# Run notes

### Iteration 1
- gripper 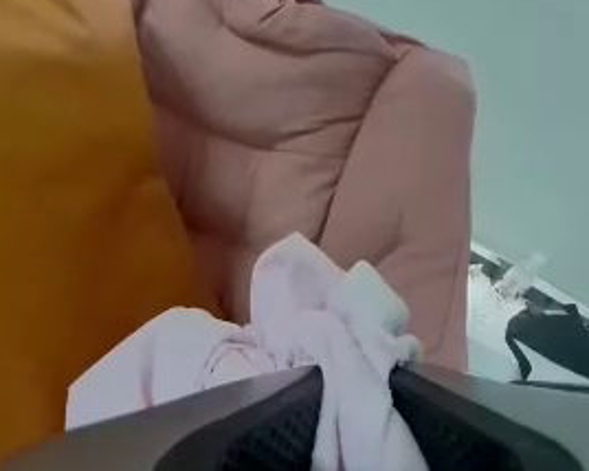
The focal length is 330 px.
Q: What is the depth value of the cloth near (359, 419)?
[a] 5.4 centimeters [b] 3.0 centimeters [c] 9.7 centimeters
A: [c]
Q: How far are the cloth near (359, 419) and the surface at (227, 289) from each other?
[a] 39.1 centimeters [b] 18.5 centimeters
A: [a]
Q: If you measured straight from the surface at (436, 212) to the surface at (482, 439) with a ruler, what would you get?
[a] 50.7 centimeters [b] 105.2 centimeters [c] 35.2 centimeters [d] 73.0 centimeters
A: [c]
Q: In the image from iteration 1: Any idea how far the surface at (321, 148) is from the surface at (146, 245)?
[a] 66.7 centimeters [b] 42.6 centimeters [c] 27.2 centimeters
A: [c]

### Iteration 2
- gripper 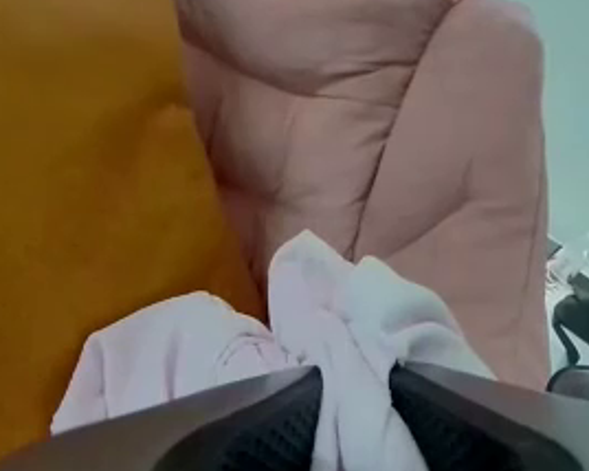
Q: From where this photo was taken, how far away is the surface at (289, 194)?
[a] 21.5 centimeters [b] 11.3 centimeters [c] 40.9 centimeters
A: [c]
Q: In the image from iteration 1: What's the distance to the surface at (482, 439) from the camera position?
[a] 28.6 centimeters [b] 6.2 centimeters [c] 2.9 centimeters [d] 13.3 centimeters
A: [b]
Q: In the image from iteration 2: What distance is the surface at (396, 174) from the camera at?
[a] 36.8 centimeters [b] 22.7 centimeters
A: [a]
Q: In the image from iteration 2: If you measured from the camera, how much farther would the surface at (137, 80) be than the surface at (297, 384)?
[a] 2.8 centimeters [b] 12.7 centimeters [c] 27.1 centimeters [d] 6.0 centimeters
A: [b]
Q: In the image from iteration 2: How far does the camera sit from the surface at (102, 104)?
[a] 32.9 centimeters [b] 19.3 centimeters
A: [b]
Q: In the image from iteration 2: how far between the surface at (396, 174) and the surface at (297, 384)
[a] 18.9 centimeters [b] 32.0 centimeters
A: [b]
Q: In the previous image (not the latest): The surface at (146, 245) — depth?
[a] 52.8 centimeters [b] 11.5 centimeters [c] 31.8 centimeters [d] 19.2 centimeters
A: [c]
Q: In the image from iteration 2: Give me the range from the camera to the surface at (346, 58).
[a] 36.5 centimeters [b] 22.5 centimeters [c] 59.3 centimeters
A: [a]
